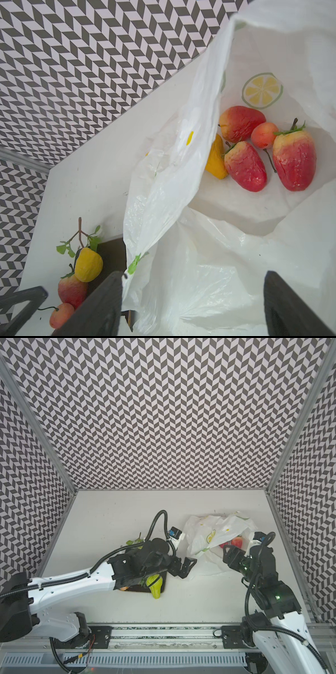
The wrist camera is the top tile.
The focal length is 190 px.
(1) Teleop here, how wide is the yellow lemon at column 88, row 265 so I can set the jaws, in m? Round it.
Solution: 0.05
